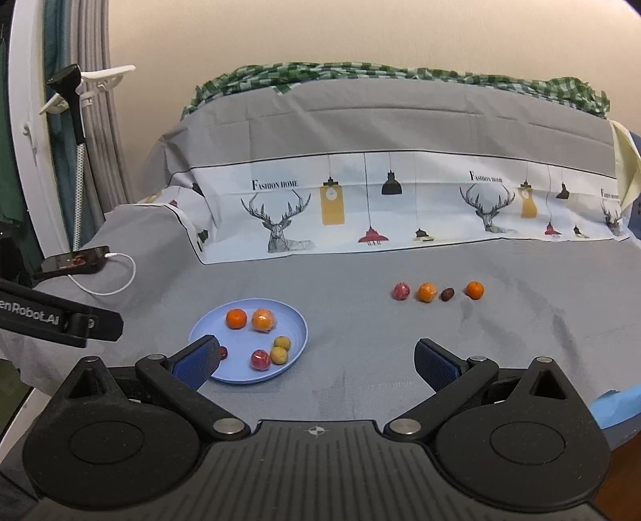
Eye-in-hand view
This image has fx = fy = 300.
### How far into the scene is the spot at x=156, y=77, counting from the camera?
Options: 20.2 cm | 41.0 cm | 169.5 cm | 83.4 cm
83.4 cm

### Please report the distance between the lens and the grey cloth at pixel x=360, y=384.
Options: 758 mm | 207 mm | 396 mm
396 mm

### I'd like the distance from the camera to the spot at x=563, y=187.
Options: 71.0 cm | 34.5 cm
71.0 cm

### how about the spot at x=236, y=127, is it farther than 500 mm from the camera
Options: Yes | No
Yes

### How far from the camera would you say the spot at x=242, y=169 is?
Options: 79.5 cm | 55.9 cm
79.5 cm

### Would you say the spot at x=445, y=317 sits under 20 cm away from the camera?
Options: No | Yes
No

